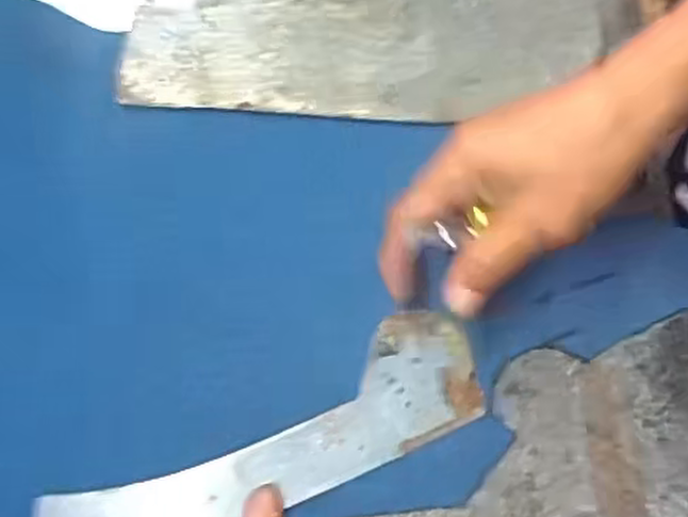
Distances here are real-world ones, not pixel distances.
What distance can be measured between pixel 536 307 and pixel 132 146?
229 mm

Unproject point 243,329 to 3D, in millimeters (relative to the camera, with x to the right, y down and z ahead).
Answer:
(-52, 36, 425)

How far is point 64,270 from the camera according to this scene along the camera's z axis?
0.425 m

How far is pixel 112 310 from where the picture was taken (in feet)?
1.383

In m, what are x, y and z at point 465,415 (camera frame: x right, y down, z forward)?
(0.060, 0.077, 0.410)

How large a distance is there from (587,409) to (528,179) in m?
0.136

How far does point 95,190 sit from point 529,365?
0.244 m

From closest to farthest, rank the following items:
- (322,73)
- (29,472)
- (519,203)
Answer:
(519,203) → (29,472) → (322,73)

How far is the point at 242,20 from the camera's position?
447mm

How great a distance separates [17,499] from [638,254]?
0.330m

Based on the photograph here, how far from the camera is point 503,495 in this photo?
15.98 inches

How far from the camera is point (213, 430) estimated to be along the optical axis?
0.408 m

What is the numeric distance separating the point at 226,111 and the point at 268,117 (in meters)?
0.023

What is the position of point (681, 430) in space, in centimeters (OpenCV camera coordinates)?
(16.7, 8.4, 41.3)

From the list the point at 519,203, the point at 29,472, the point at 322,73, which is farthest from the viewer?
the point at 322,73

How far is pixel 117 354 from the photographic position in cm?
41.7

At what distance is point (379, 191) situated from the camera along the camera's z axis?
43.7 centimetres

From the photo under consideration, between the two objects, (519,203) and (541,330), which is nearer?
(519,203)

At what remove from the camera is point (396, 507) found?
0.403 meters

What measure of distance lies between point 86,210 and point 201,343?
0.093m

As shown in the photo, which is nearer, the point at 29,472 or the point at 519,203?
the point at 519,203

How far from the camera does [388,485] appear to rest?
1.325 feet
